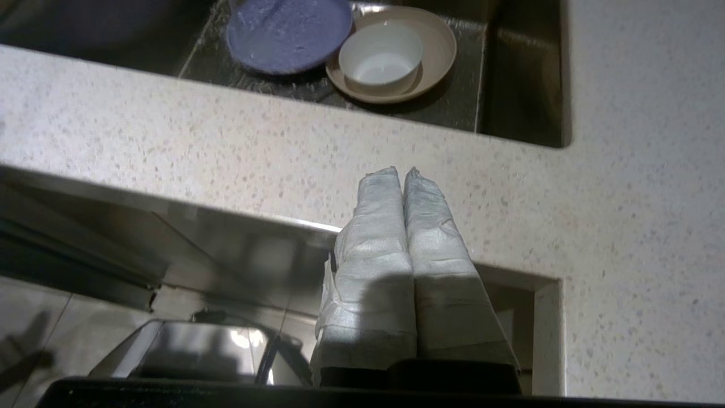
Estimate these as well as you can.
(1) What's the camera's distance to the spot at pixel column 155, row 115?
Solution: about 0.263 metres
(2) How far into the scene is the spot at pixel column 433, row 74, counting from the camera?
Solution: about 0.538 metres
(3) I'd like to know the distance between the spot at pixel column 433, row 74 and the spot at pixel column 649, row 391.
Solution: about 0.453 metres
